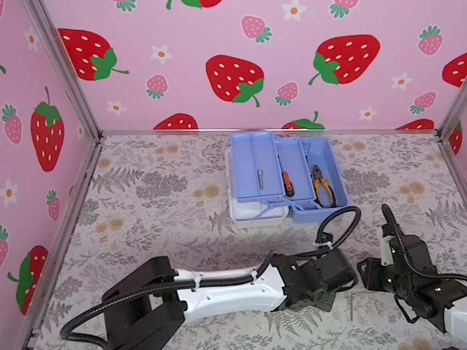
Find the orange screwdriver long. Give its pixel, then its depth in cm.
(287, 181), 100.2 cm
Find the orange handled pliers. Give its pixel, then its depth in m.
(319, 181), 1.091 m
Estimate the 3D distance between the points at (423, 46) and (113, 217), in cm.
100.2
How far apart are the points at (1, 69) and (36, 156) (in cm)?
23.5
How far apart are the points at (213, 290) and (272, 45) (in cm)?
75.4
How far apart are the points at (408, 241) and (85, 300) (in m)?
0.748
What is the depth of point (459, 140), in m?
1.214
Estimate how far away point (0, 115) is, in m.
0.820
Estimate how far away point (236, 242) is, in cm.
98.1
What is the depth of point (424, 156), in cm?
118.5
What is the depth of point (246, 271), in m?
0.539
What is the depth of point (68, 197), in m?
1.122
